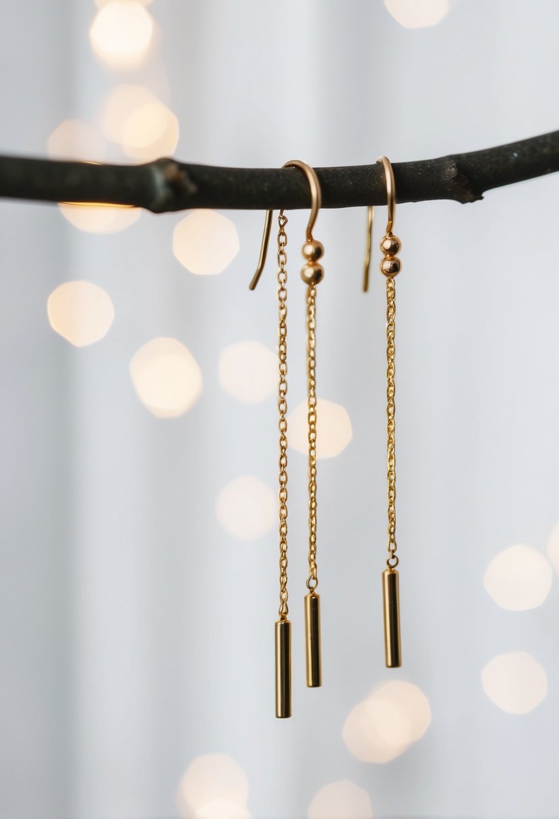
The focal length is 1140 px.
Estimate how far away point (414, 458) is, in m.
0.256
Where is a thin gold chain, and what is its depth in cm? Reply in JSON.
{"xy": [281, 401], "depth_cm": 16.8}
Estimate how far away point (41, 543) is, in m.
0.244
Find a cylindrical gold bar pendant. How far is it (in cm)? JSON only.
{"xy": [392, 618], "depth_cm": 17.1}
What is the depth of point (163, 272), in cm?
25.2
